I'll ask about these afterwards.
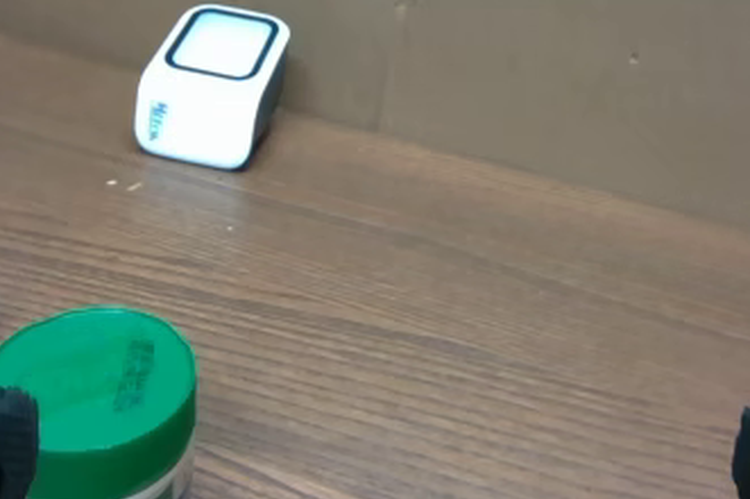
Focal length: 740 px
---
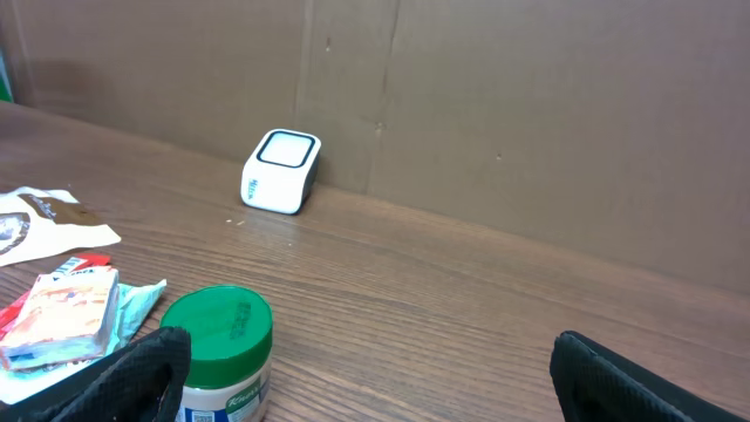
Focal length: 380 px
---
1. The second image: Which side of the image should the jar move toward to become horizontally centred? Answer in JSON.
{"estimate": "right"}
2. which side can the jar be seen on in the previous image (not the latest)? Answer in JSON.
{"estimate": "left"}
